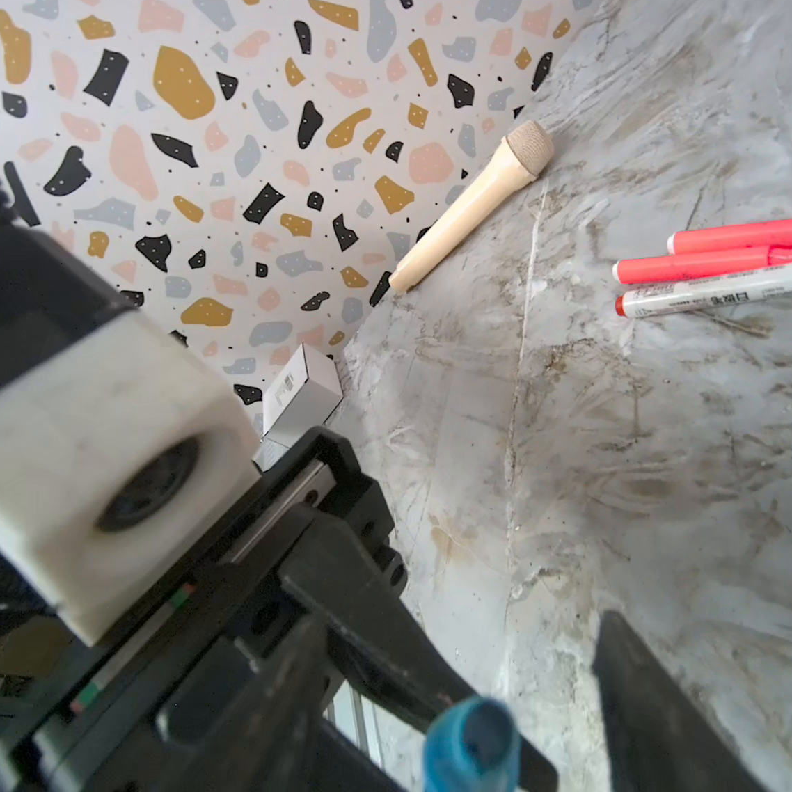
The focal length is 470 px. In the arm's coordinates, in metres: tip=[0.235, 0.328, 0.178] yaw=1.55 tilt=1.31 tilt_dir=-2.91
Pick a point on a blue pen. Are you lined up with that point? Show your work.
Blue pen: at (469, 724)
Where the gripper would land if it went straight down: (465, 639)
Gap right in the picture ≈ 0.012 m
Gap up in the picture ≈ -0.016 m
Picture right, in the arm's axes = (cos(yaw), sin(yaw)) = (cos(1.55), sin(1.55)) = (0.021, 1.000)
Picture up, in the arm's axes = (-sin(yaw), cos(yaw)) = (-1.000, 0.021)
Move = gap right × picture right + gap up × picture up = 0.012 × (0.021, 1.000) + (-0.016) × (-1.000, 0.021) = (0.016, 0.012) m
Goal = tip + move = (0.235, 0.328) + (0.016, 0.012) = (0.251, 0.340) m
Distance to move = √(0.016² + 0.012²) = 0.02000 m
Lined up (within 0.02 m)? 0.02000 ≥ 0.02, so no
